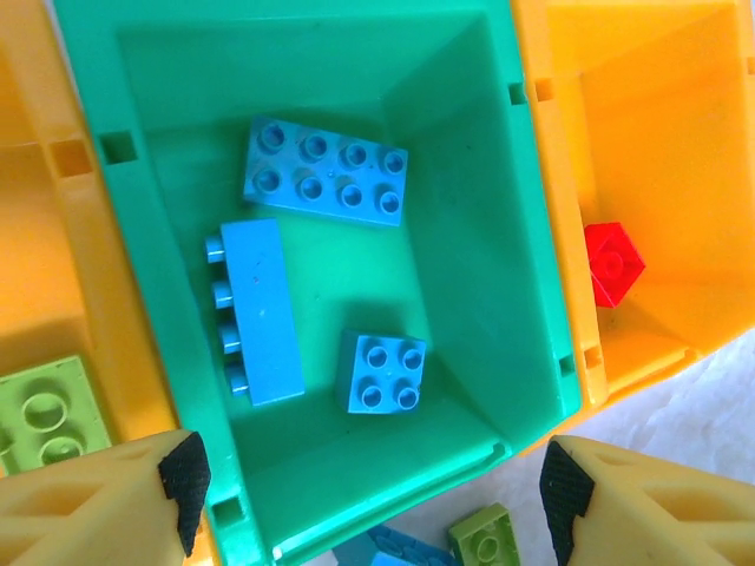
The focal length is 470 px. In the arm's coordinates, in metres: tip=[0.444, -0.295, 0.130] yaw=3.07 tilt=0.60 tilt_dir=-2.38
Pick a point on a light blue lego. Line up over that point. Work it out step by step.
Light blue lego: at (379, 377)
Where the gripper would land: (282, 380)
Error right in the image ≈ 0.042 m
Error up in the image ≈ -0.005 m
Image right, in the arm's axes = (cos(yaw), sin(yaw)) = (cos(3.07), sin(3.07)) = (-0.997, 0.072)
Image up, in the arm's axes = (-sin(yaw), cos(yaw)) = (-0.072, -0.997)
Move = error right · image right + error up · image up = 0.042 · (-0.997, 0.072) + (-0.005) · (-0.072, -0.997) = (-0.042, 0.008) m
New position = tip + move = (0.444, -0.295) + (-0.042, 0.008) = (0.402, -0.287) m
Distance to move = √((-0.042)² + 0.008²) = 0.043 m
Already lined up (within 0.02 m)? 0.043 ≥ 0.02, so no
